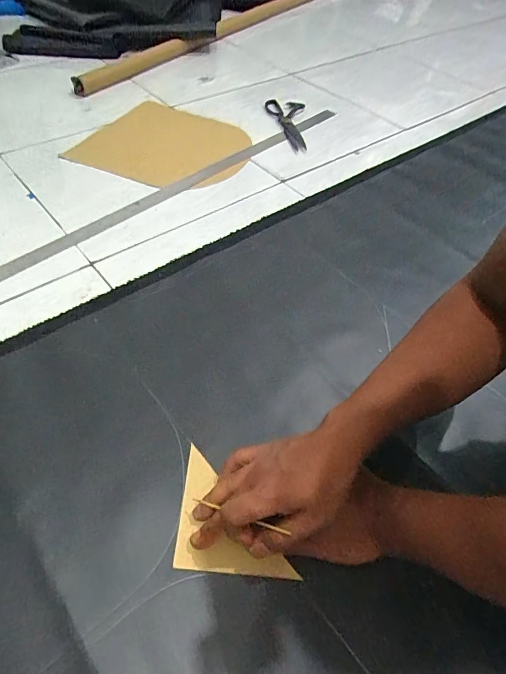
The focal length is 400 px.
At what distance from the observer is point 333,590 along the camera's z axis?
1.202 ft

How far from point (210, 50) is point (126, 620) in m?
1.507

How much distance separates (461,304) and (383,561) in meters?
0.258

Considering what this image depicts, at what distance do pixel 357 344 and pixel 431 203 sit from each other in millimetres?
399

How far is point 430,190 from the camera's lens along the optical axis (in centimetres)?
79.2

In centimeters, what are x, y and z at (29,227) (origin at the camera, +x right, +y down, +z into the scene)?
(-35.9, -17.6, 63.8)

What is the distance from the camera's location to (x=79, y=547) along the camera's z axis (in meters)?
0.377

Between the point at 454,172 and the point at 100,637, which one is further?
the point at 454,172

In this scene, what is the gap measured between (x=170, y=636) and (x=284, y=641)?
0.099 m

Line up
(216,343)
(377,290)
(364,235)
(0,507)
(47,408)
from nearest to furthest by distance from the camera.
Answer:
(0,507) < (47,408) < (216,343) < (377,290) < (364,235)

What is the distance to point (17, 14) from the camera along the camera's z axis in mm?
1201

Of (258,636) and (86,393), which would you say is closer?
(258,636)

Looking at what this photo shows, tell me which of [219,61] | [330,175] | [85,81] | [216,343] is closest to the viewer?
[216,343]

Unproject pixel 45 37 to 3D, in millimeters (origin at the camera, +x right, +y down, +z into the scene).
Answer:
(-538, -778, 1032)

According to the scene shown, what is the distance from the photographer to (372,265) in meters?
0.643

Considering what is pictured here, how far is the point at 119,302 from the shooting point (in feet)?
1.800

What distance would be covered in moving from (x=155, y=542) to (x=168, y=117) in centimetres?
87.8

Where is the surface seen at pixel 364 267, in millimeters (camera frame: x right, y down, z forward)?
(180, -112, 640)

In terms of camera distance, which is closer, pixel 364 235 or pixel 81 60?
pixel 364 235

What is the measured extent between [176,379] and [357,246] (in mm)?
378

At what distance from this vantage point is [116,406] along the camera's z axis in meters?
0.471

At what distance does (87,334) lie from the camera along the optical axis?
51.9 centimetres

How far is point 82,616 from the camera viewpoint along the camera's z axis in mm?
342
